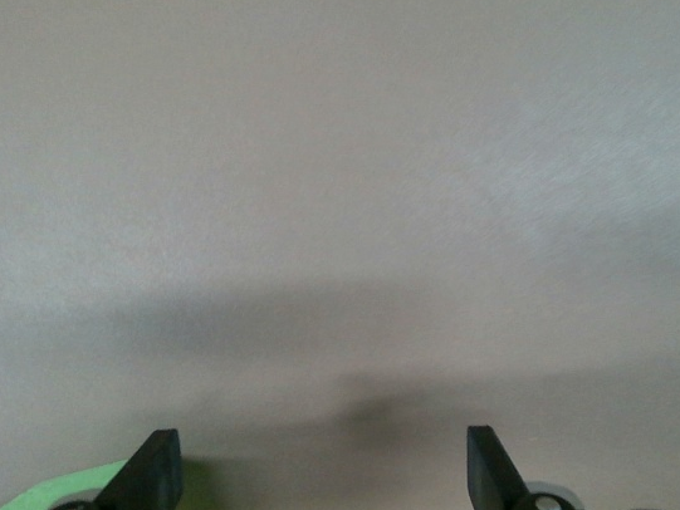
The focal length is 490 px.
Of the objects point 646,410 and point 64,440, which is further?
point 64,440

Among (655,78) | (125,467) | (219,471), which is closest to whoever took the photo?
(125,467)

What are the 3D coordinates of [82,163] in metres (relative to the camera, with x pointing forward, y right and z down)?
(0.233, -0.122, -0.043)

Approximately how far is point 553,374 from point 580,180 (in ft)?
0.27

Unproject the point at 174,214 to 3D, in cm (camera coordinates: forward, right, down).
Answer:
(22.6, -7.6, -1.9)

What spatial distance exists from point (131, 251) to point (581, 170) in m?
0.20

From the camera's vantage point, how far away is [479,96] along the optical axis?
0.675 feet

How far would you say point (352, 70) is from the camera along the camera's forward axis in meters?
0.21

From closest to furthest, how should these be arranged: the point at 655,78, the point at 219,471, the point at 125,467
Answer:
the point at 125,467 < the point at 655,78 < the point at 219,471

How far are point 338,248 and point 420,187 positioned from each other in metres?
0.04

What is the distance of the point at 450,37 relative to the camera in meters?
0.21

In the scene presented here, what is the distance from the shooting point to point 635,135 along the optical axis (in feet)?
0.65

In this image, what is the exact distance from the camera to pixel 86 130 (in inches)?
9.14

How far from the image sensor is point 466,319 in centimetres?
20.9

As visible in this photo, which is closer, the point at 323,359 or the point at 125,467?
the point at 125,467

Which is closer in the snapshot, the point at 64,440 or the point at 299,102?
the point at 299,102

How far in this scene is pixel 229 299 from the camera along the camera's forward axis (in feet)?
0.73

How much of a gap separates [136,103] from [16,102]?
0.200 feet

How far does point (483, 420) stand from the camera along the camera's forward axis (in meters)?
0.21

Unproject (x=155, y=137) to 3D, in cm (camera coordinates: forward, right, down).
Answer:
(22.7, -8.5, -5.4)

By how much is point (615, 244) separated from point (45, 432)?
10.91 inches

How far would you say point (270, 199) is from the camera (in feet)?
0.72
